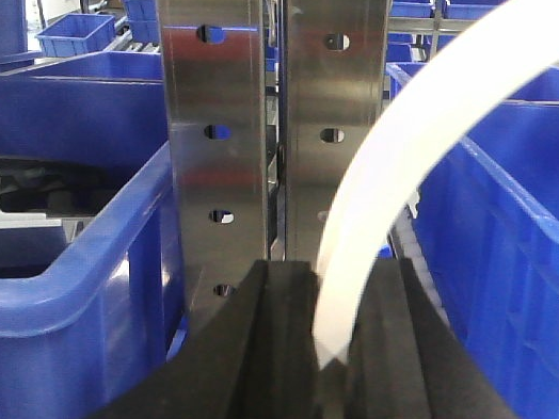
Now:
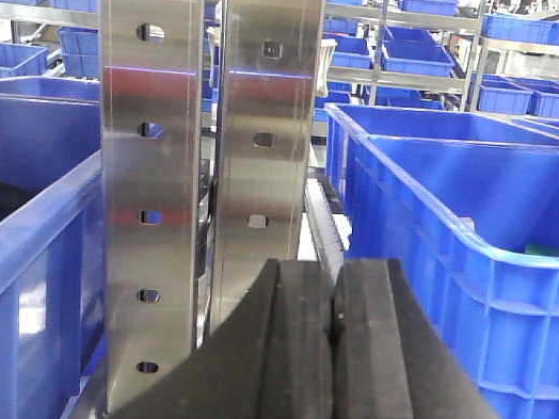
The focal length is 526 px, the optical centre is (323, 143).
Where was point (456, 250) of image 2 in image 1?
[538, 240]
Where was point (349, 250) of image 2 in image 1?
[417, 218]
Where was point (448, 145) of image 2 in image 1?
[521, 108]
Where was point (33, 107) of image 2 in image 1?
[105, 89]
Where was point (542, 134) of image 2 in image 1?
out of view
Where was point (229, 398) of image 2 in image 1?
on the gripper
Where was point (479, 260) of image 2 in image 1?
out of view
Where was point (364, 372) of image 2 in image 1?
on the gripper
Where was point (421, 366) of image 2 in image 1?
on the gripper
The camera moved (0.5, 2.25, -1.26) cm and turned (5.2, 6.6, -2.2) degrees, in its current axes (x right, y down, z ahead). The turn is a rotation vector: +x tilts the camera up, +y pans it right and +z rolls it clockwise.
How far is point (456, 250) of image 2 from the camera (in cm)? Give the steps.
Match in image 1: (538, 240)
Lens distortion: small
Without the rotation = (538, 240) rotated by (-5.2, -6.6, 2.2) degrees = (469, 293)
Disparity in y = 293 − 250 = 43 px
Pixels from centre = 293 − 143 = 150 px
Depth = (focal length × move down − pixels from centre × move ahead) ÷ disparity = (526 × 2.25 − 150 × (-1.26)) ÷ 43 = (1183.5 − (-189)) ÷ 43 = 1372.5 ÷ 43 = 31.9 cm
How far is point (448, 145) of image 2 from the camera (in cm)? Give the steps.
Match in image 1: (521, 108)
Lens distortion: small
Without the rotation = (521, 108) rotated by (-5.2, -6.6, 2.2) degrees = (454, 162)
Disparity in y = 162 − 145 = 17 px
Pixels from centre = 162 − 143 = 19 px
Depth = (focal length × move down − pixels from centre × move ahead) ÷ disparity = (526 × 2.25 − 19 × (-1.26)) ÷ 17 = (1183.5 − (-23.94)) ÷ 17 = 1207.44 ÷ 17 = 71.0 cm
